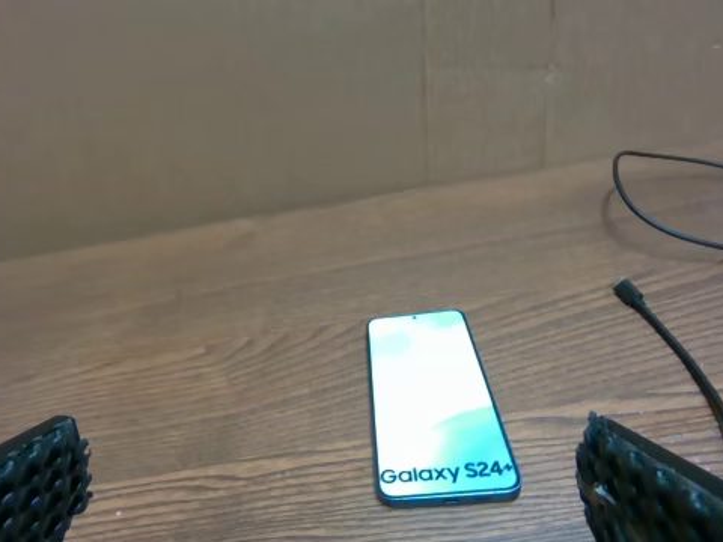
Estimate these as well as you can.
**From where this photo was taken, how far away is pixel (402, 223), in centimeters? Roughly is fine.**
approx. 55 centimeters

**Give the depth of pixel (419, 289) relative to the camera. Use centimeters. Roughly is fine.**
approx. 43 centimeters

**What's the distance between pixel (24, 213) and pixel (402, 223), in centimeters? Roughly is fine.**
approx. 50 centimeters

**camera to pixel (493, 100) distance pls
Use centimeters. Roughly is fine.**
approx. 59 centimeters

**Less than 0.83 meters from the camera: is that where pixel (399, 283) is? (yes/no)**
yes

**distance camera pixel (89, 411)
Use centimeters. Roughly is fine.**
approx. 34 centimeters

